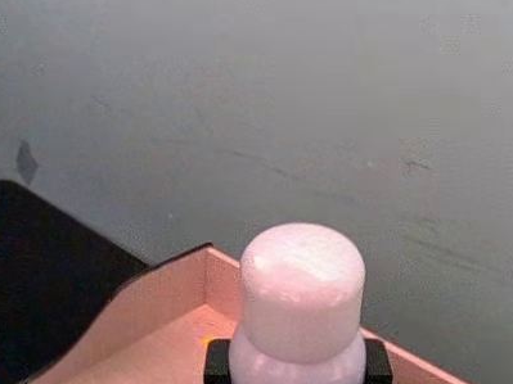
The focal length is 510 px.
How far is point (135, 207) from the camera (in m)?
0.628
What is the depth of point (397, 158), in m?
0.382
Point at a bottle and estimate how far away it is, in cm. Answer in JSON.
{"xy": [296, 349], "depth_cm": 13.0}
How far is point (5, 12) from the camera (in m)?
0.686
